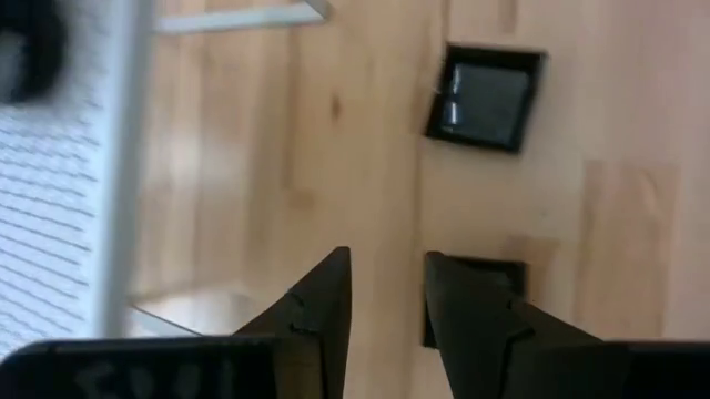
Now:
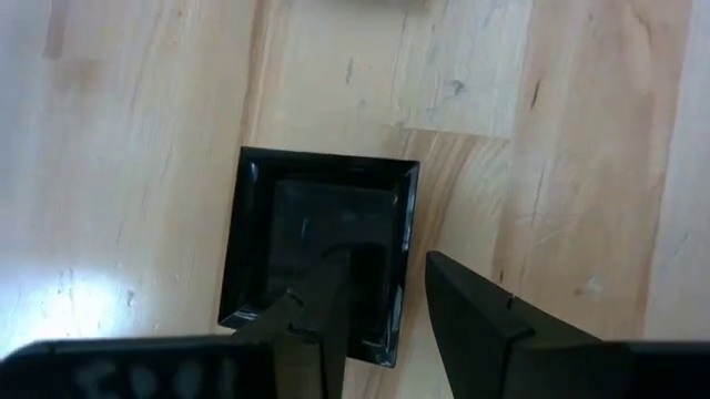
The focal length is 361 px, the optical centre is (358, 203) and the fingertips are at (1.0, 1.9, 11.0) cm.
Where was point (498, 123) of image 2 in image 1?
[569, 233]
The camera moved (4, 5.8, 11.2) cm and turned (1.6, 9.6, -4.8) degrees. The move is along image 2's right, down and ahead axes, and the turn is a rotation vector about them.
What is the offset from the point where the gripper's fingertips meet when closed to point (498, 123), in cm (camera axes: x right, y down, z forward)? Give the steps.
In image 1: (569, 233)
Lens distortion: small
With the camera's turn undone = (569, 233) rotated by (-1.6, -9.6, 4.8) degrees = (492, 254)
Shift in y = 254 − 123 = 131 px
Pixels from centre = 254 − 203 = 51 px
Depth = (focal length × move down − pixels from centre × move ahead) ÷ shift = (361 × 5.8 − 51 × 11.2) ÷ 131 = (2093.8 − 571.2) ÷ 131 = 1522.6 ÷ 131 = 11.6 cm
Right of the camera = (x − centre x) × depth ÷ focal length = (498 − 358) × 11.6 ÷ 361 = 4.5 cm
Down from the camera = (y − centre y) × depth ÷ focal length = (123 − 203) × 11.6 ÷ 361 = -2.6 cm
Offset = (right, down, depth) − fingertips = (4.5, -2.6, 11.6) − (1.0, 1.9, 11.0) = (3.5, -4.5, 0.6) cm
Between the fingers? no
